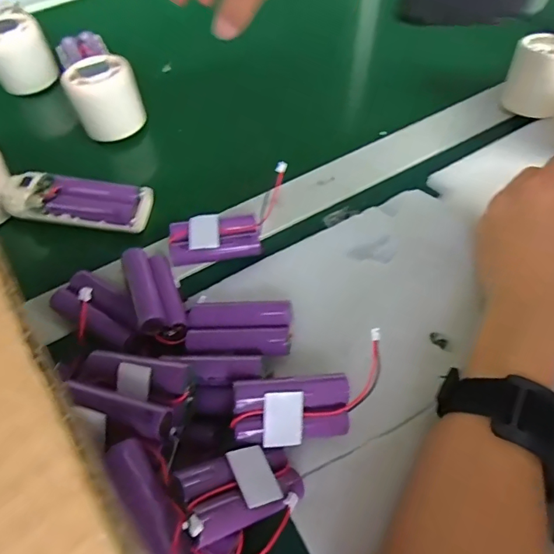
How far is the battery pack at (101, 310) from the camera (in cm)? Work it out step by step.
Opposite edges: (53, 294), (133, 344)
Physical span ≈ 6.6 cm
Span in pixels = √((133 - 53)² + (344 - 294)²) = 94 px
Focal length ≈ 460 px
Distance = focal length × physical span / span in pixels = 460 × 6.6 / 94 = 32.3 cm
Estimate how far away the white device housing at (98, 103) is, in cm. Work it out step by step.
Opposite edges: (89, 57), (122, 140)
Physical span ≈ 8.0 cm
Span in pixels = √((122 - 89)² + (140 - 57)²) = 89 px
Distance = focal length × physical span / span in pixels = 460 × 8.0 / 89 = 41.3 cm
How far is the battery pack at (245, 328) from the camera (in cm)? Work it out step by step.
Opposite edges: (186, 324), (290, 328)
Physical span ≈ 6.8 cm
Span in pixels = √((290 - 186)² + (328 - 324)²) = 104 px
Distance = focal length × physical span / span in pixels = 460 × 6.8 / 104 = 30.1 cm
